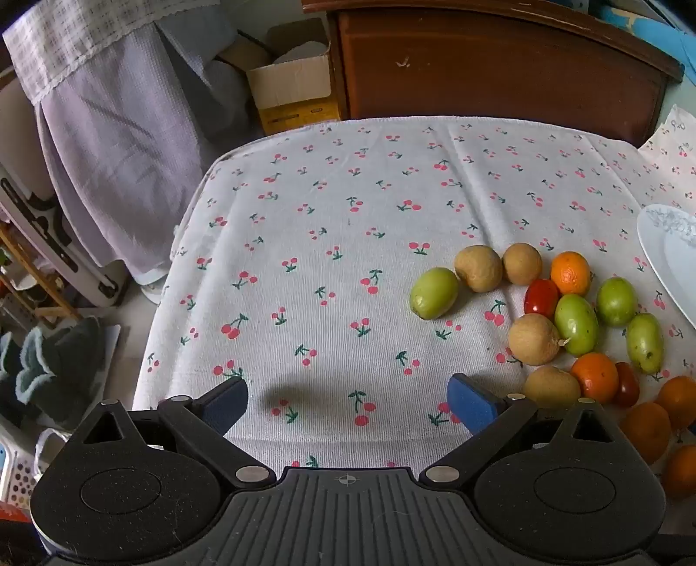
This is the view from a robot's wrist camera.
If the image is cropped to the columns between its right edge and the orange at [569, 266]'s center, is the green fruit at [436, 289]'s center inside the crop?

no

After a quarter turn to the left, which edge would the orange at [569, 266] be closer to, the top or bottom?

top

